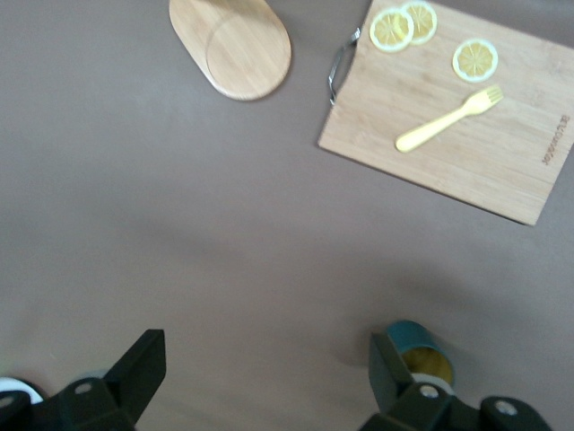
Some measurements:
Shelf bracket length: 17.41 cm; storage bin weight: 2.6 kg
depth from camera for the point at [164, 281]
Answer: The camera is 56.7 centimetres from the point at [164, 281].
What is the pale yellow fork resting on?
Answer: The rectangular wooden board
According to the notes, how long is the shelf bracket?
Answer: The shelf bracket is 17.41 cm long.
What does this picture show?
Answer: A gripper's dark jaws reach in over a grayish-brown surface that holds two wooden boards, citrus slices, a pale yellow fork and a blue cup-like object.
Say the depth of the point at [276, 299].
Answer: I'd estimate 54.8 centimetres.
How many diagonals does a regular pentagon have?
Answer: A regular pentagon has five diagonals.
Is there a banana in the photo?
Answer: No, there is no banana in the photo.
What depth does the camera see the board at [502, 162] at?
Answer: I'd estimate 48.8 centimetres.
